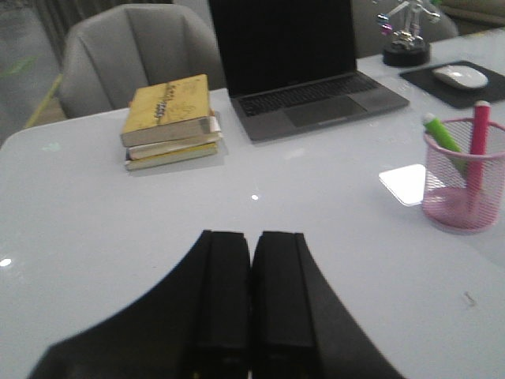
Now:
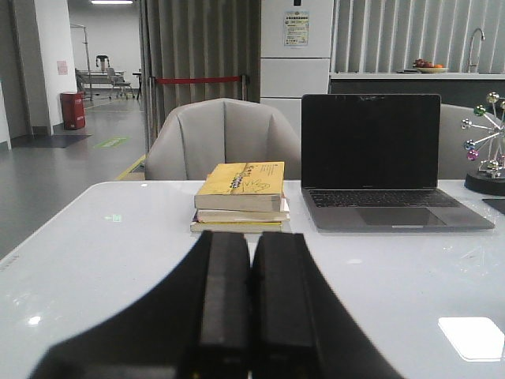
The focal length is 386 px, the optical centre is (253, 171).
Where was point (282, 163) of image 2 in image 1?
[203, 77]
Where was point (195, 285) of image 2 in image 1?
on the gripper
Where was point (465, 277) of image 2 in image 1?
[384, 161]
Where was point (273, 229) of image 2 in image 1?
[209, 151]
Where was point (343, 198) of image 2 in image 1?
[271, 101]
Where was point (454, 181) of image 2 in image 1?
[372, 59]
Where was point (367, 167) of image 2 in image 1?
[290, 63]
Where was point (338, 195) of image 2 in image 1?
[266, 98]
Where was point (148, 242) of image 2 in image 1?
[85, 191]
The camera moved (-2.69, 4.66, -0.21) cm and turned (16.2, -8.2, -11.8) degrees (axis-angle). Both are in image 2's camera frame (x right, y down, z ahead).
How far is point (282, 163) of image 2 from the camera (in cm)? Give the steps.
Same point in image 1: (203, 77)
Lens distortion: small
With the camera's turn undone = (203, 77) rotated by (-16.2, 8.2, 11.8) degrees = (268, 185)
Parallax in y = 185 - 163 = 22 px
Pixels from centre = 185 - 171 = 14 px
Depth = (focal length * move down - pixels from centre * move ahead) / parallax = (386 * 4.66 - 14 * (-0.21)) / 22 = (1798.76 - (-2.94)) / 22 = 1801.7 / 22 = 81.9 cm
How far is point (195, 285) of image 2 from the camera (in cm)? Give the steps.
Same point in image 1: it moves with the camera, so can't triangulate
Depth by eye ≈ 8.7 cm
